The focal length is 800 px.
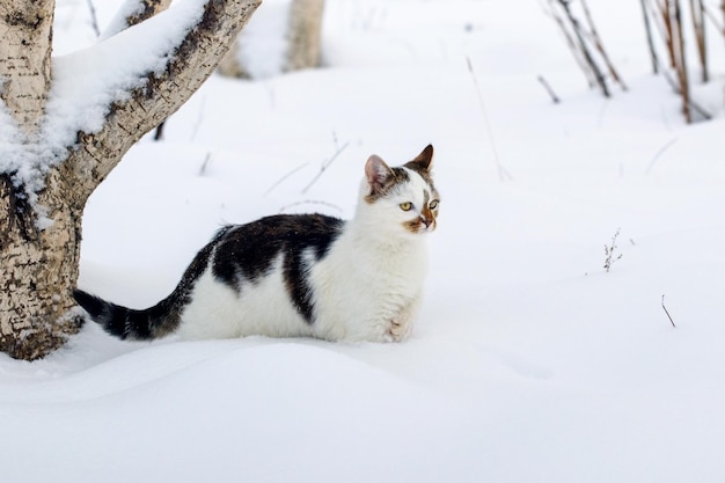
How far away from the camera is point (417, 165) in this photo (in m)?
2.98

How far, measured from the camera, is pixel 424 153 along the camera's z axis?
300cm

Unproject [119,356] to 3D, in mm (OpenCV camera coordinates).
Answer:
(-813, 384, 2686)

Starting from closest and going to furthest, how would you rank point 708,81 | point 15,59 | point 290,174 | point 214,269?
point 15,59, point 214,269, point 290,174, point 708,81

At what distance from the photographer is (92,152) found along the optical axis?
2637 millimetres

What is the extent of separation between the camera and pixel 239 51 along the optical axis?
7684mm

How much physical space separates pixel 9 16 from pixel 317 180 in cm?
212

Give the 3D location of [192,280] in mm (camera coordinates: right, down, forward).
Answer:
(-626, 145, 2957)

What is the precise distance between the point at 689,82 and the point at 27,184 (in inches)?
181

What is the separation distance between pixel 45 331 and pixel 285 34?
5.52 meters

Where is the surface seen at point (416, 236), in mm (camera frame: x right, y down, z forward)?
(184, -16, 2734)

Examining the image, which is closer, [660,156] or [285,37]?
[660,156]

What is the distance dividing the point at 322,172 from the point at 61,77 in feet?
6.08

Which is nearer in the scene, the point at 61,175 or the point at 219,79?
the point at 61,175

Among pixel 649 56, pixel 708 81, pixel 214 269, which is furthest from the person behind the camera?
pixel 649 56

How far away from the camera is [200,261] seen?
300cm

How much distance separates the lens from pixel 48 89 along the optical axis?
256cm

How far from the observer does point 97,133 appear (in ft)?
8.59

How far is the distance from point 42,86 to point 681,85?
416 cm

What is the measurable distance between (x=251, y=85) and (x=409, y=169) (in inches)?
190

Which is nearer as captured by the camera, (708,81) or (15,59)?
(15,59)

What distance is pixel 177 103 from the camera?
2.73m

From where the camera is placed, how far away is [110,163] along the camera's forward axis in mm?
2736
